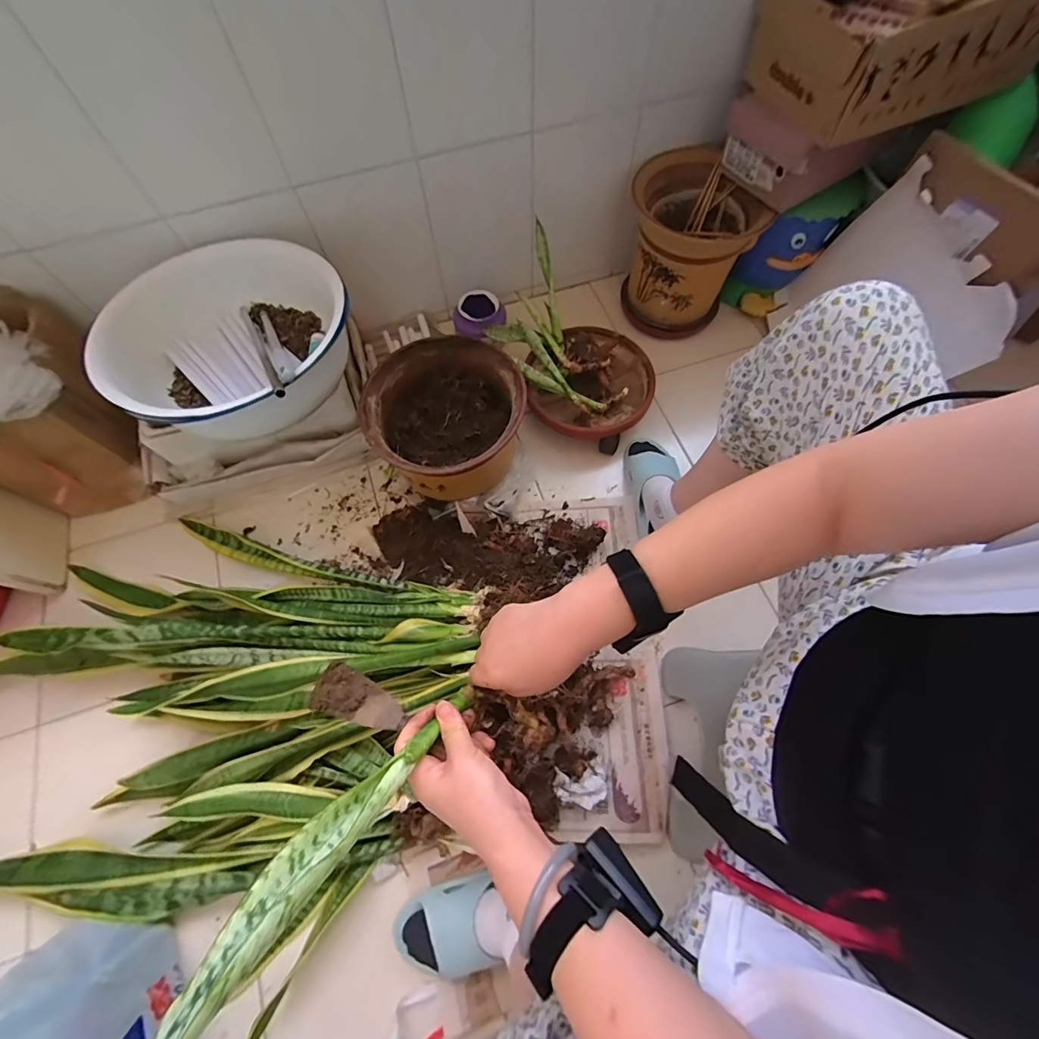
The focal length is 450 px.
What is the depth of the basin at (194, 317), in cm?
68.8
